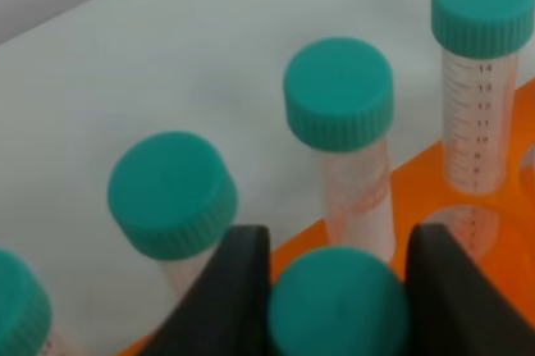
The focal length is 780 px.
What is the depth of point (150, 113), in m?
0.337
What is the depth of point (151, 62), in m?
0.362
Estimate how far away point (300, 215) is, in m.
0.286
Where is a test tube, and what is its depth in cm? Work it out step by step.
Pixel: (337, 334)
Opposite edges: (269, 322), (407, 322)
Apparent span = 407 − 269 = 138 px
Real span ≈ 1.8 cm
Distance from the camera = focal length × real span ÷ apparent span = 780 × 1.8 ÷ 138 = 10.2 cm
